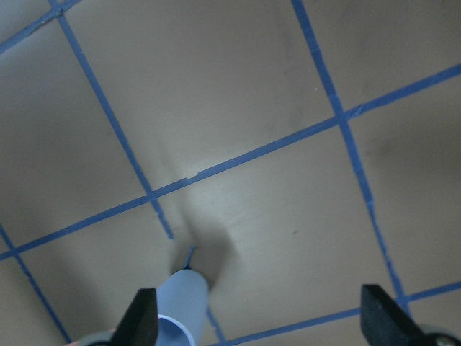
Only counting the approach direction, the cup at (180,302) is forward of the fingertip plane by one hundred ninety-nine millimetres.
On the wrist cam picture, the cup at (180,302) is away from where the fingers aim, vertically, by one hundred three millimetres down.
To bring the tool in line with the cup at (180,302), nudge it left.
